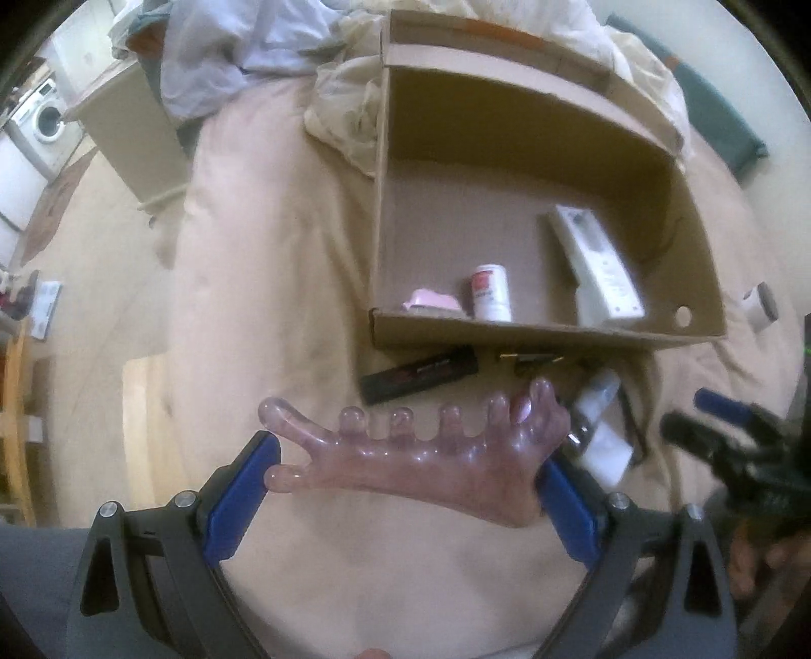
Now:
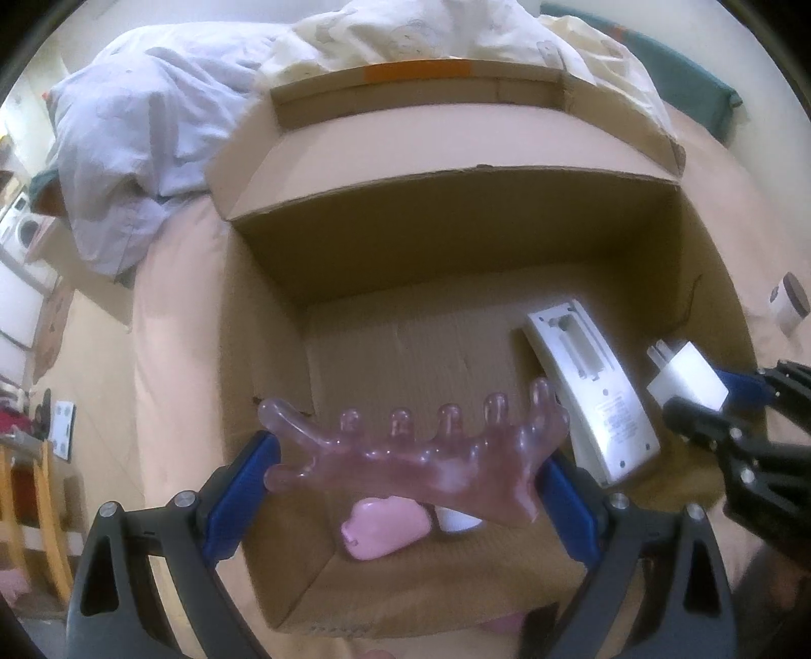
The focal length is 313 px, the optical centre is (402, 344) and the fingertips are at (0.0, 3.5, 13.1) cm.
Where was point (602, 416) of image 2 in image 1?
[604, 275]
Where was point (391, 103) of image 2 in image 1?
[478, 49]
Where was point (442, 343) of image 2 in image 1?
[491, 207]
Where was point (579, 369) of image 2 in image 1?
[588, 245]
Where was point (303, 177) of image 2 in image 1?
[436, 61]
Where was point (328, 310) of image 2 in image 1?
[407, 166]
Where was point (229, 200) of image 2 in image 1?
[384, 54]
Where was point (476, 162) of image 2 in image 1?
[547, 92]
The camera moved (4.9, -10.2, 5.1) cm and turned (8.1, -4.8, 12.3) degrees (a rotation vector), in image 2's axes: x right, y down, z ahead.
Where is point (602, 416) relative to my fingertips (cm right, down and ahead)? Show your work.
In image 1: (604, 275)
Lens distortion: too large to triangulate
Depth ≈ 15.0 cm
Right of the camera ≈ 11.6 cm
Down from the camera ≈ 4.2 cm
Offset = (right, down, depth) - fingertips = (11.6, 4.2, 15.0) - (0.0, 3.5, 13.1) = (11.6, 0.7, 1.9) cm
Between the fingers? no
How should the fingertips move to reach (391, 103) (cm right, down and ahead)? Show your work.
In image 1: (478, 49)
Lens distortion: too large to triangulate
Depth ≈ 22.0 cm
Right of the camera ≈ -0.9 cm
Down from the camera ≈ -21.7 cm
Offset = (right, down, depth) - fingertips = (-0.9, -21.7, 22.0) - (0.0, 3.5, 13.1) = (-0.9, -25.2, 8.9) cm
Between the fingers? no
